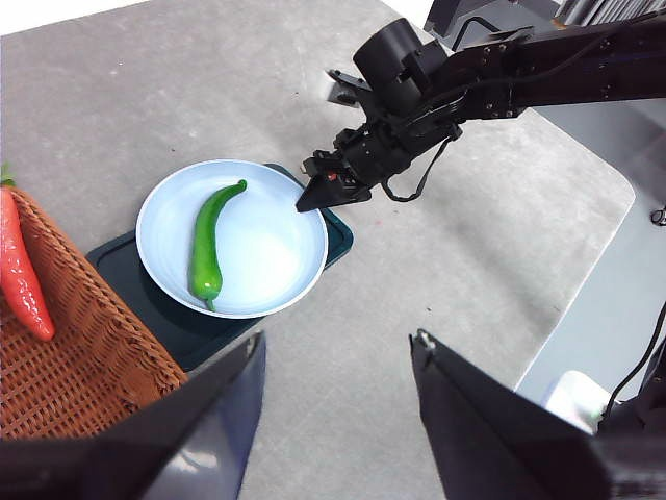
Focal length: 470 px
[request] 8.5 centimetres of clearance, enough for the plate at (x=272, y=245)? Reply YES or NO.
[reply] NO
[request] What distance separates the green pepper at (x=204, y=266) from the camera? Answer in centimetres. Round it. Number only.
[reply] 48
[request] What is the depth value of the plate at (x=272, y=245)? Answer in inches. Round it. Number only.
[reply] 22
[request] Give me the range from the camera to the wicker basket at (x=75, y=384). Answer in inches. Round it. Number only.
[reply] 16
